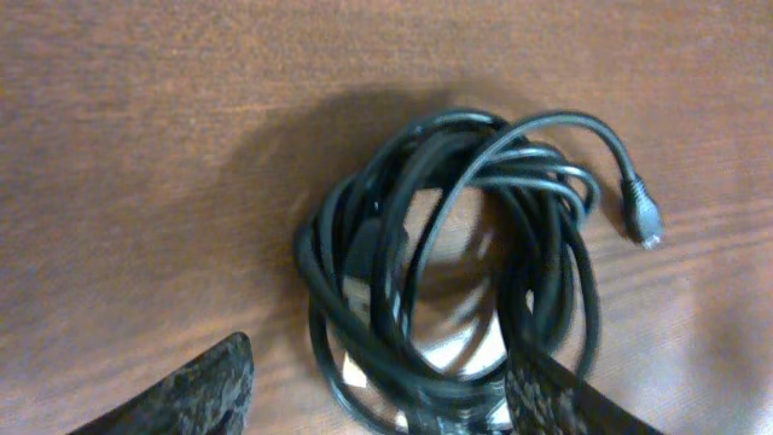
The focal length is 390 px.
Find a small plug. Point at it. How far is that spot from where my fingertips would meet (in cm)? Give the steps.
Where the fingertips would meet: at (383, 357), depth ≈ 9.5 cm
Small plug: at (645, 228), depth ≈ 19.9 cm
Ahead = object depth − fingertip depth = 19.9 − 9.5 = 10.4 cm
Right of the fingertips ≈ 13.3 cm
Down from the fingertips ≈ -2.8 cm
Straight-line distance = √(ahead² + right² + down²) = √(10.4² + 13.3² + (-2.8)²) = 17.1 cm
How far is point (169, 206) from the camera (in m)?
0.126
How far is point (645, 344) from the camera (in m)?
0.209
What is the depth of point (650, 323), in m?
0.211
